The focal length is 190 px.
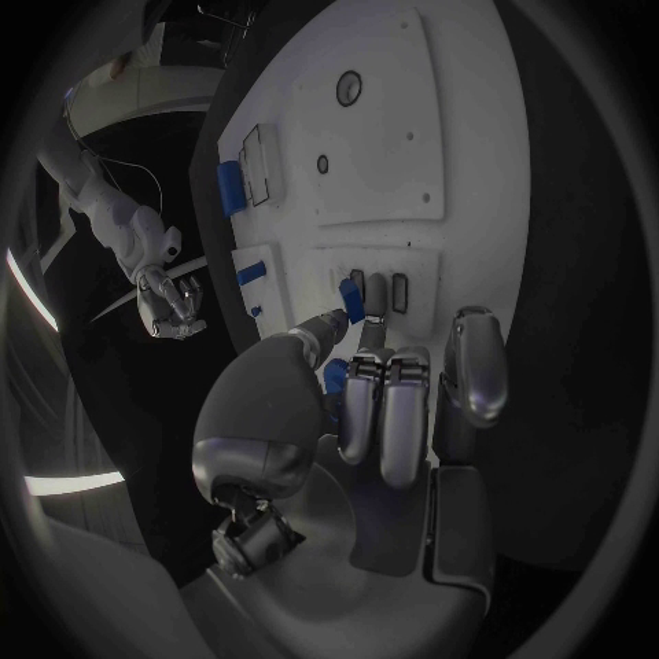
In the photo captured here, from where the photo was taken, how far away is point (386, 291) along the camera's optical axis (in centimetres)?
13.0

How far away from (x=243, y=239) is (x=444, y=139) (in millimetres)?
295

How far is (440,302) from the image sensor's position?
11.5 centimetres

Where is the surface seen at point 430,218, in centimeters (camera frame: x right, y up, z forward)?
(5.7, 5.2, 9.3)

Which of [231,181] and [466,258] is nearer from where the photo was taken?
[466,258]

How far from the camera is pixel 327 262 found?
0.162m

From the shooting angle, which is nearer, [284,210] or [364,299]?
[364,299]

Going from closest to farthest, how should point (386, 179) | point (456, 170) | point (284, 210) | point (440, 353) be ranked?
point (456, 170) < point (386, 179) < point (440, 353) < point (284, 210)

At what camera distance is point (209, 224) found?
1.324 ft

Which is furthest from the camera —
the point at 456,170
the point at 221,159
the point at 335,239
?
the point at 221,159

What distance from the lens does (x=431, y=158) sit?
0.078 metres

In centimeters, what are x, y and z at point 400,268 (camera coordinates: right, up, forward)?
(4.5, 3.3, 11.9)

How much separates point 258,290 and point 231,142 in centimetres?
19.5

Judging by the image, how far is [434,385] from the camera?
0.137 metres

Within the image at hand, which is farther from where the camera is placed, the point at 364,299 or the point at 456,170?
the point at 364,299

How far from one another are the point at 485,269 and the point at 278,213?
0.205 metres

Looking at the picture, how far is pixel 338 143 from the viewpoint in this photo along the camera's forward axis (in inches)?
4.35

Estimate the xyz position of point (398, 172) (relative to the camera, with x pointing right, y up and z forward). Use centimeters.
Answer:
(4.0, 7.6, 9.4)

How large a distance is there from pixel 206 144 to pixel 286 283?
0.350 meters

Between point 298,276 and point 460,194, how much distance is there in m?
0.173

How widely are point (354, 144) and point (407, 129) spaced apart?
0.038 m

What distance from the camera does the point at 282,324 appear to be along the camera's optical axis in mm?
259

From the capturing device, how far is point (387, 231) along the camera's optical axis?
0.402 ft
